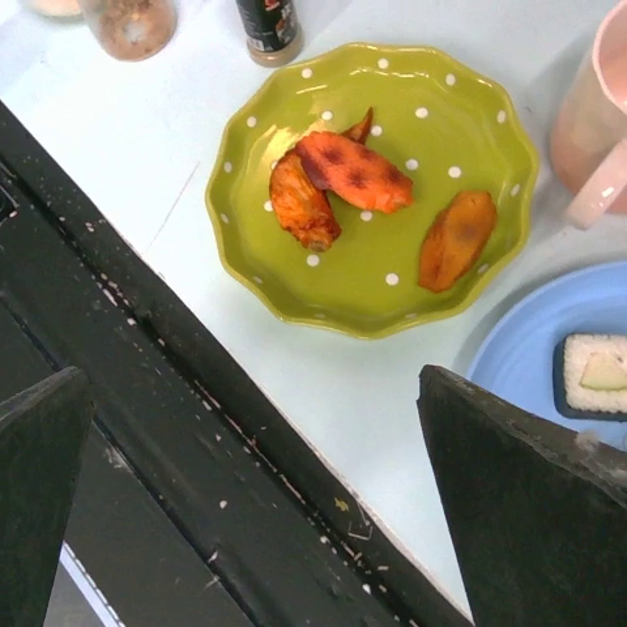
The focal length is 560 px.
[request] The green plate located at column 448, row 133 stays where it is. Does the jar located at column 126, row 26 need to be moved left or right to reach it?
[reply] Right
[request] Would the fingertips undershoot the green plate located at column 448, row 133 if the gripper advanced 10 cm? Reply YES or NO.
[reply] YES
